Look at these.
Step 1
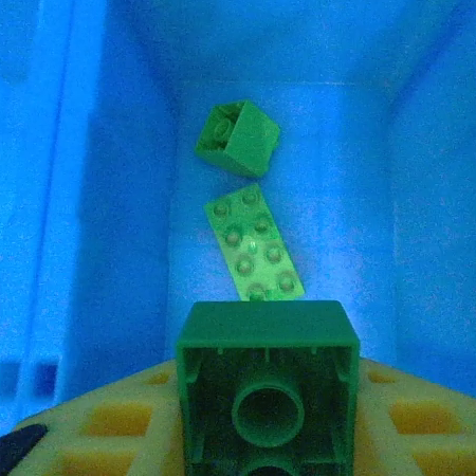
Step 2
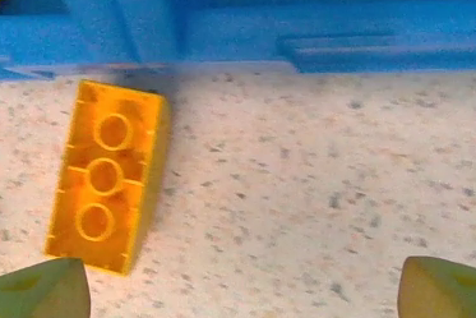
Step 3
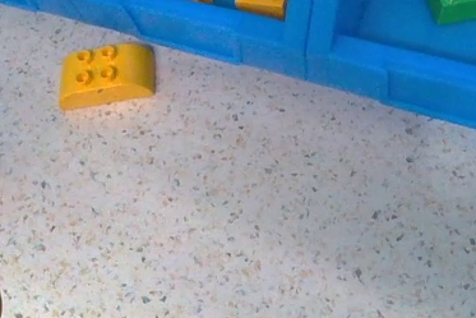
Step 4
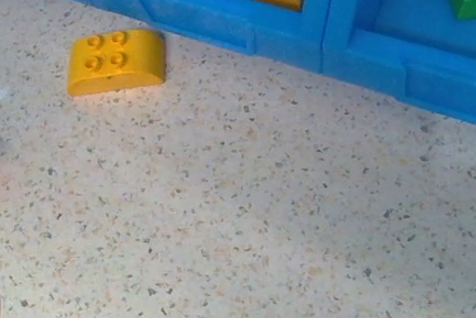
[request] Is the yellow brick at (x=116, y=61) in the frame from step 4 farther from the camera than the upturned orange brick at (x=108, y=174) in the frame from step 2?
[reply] yes
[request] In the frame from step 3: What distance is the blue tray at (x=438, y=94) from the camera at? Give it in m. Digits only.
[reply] 0.247
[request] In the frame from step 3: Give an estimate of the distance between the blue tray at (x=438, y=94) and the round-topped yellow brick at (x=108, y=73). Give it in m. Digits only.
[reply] 0.192
